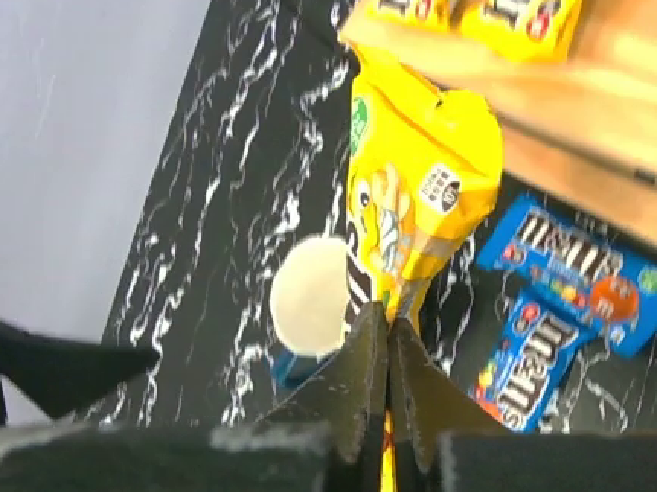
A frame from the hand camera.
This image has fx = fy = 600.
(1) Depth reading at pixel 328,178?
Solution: about 58.4 centimetres
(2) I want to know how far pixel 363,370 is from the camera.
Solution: about 10.2 centimetres
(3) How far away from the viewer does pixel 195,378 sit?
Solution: about 62.8 centimetres
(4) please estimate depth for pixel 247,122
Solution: about 67.3 centimetres
